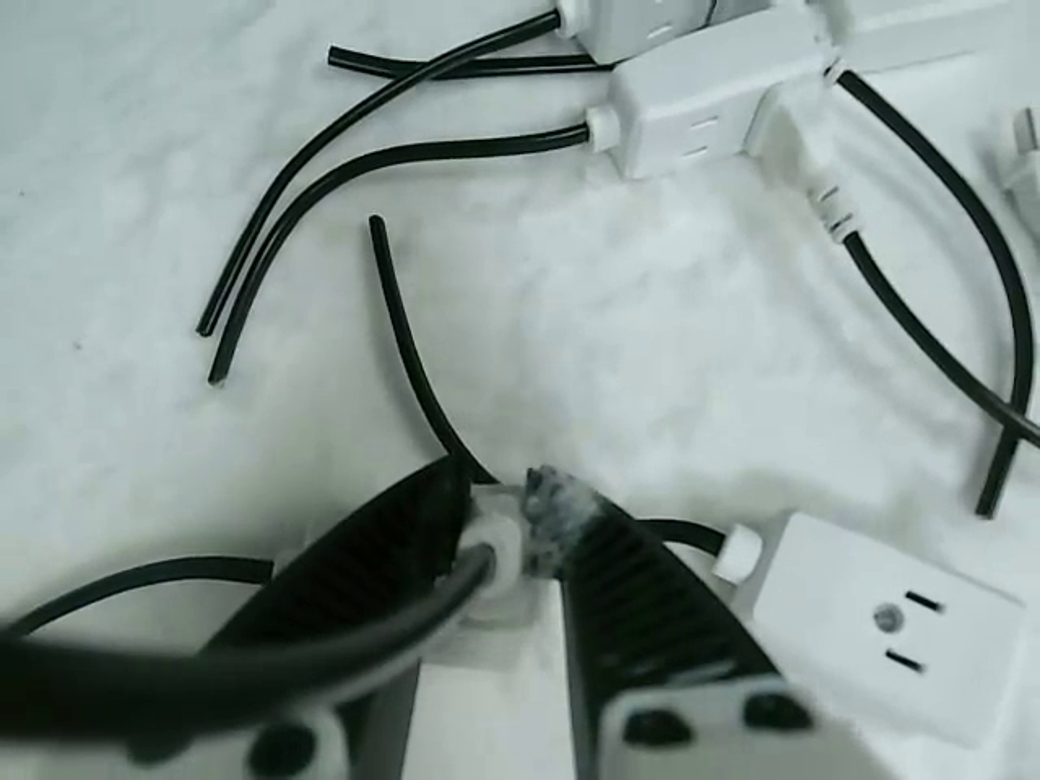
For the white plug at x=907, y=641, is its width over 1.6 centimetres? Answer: Yes
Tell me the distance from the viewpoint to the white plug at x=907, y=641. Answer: 13.6 centimetres.
